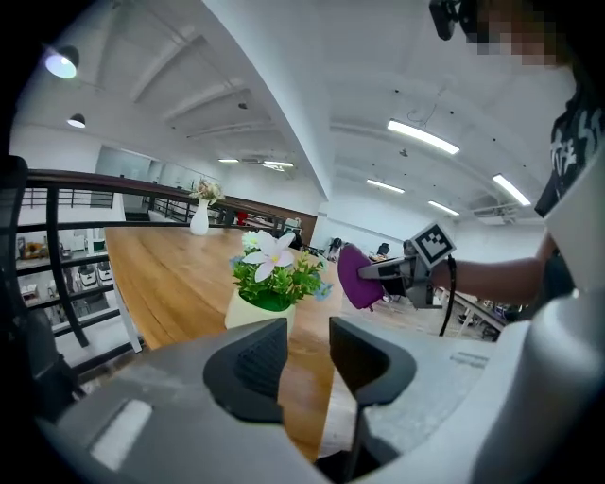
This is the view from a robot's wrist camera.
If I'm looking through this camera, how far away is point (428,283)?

215 mm

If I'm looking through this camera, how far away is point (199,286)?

305 mm

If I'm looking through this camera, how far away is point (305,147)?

2114 mm

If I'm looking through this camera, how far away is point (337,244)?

2666 mm

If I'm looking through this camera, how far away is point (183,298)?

245 mm

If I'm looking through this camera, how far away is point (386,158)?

3185 mm

